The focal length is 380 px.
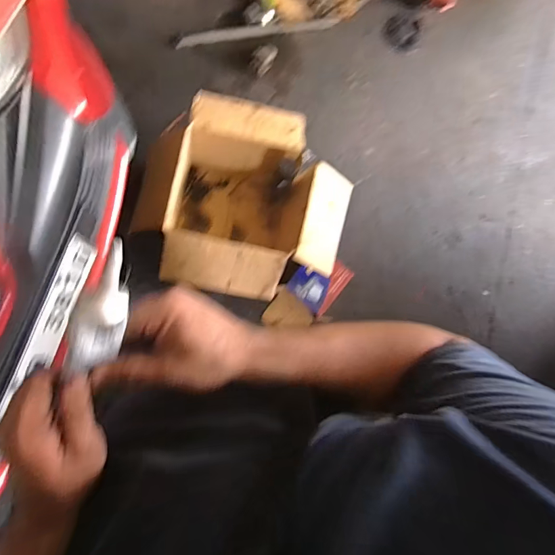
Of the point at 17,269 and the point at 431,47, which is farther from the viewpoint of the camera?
the point at 431,47

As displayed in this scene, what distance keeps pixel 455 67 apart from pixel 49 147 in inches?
71.80

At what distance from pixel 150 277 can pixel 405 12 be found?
175.7 cm

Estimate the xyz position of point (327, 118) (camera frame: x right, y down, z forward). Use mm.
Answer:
(221, -710, 1705)

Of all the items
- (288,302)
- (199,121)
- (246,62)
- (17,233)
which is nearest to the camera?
(17,233)

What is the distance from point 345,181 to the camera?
133.0 cm

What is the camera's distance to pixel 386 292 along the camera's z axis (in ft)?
5.179

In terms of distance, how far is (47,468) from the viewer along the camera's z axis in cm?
27.9

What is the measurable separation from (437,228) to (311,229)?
2.433 ft

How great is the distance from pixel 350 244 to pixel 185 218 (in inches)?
27.99

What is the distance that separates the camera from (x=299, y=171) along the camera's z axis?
138.8cm

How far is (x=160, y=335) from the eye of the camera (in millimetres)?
294

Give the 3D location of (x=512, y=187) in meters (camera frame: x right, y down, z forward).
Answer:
(1.125, -0.430, 1.864)

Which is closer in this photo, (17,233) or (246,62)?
(17,233)

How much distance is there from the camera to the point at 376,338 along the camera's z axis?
0.359 meters

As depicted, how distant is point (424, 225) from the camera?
1.711 metres

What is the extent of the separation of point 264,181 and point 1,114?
0.985 metres

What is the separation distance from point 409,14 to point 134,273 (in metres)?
1.795

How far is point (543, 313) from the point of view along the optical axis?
1734 millimetres

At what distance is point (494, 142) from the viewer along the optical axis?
1.829 metres

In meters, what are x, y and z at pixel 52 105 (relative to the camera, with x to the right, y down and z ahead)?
(-0.398, -0.304, 0.662)

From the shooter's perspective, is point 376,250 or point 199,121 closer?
point 199,121

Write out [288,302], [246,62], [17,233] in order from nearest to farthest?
[17,233] < [288,302] < [246,62]
